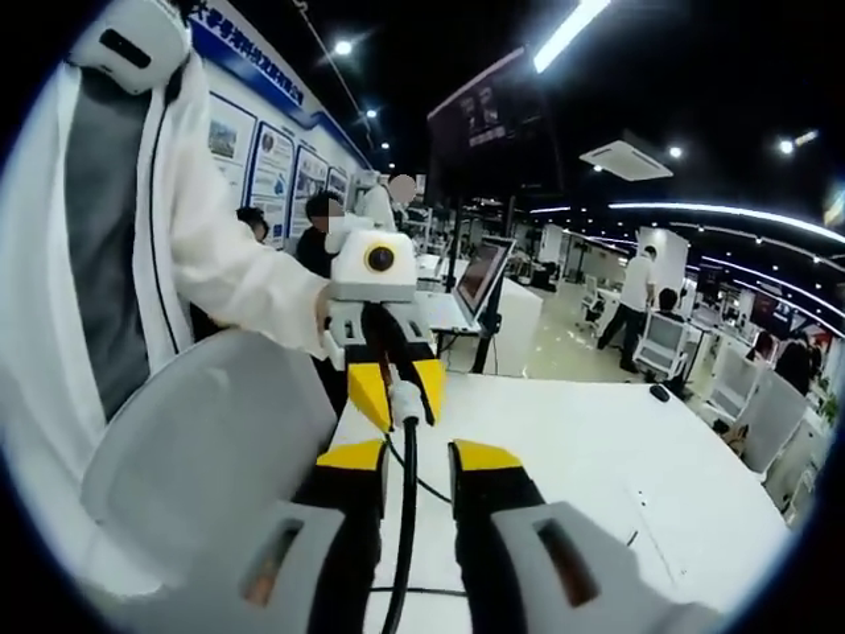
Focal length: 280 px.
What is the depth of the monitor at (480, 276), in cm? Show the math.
Actual span ≈ 22.7 cm
Edges: (465, 305), (503, 237)
Span in the image = √((503 − 465)² + (305 − 237)²) = 78 px
Distance from the camera = focal length × actual span ÷ span in the image = 280 × 22.7 ÷ 78 = 81.5 cm
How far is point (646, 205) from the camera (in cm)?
336.2
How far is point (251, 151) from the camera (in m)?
1.488
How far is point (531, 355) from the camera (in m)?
2.909
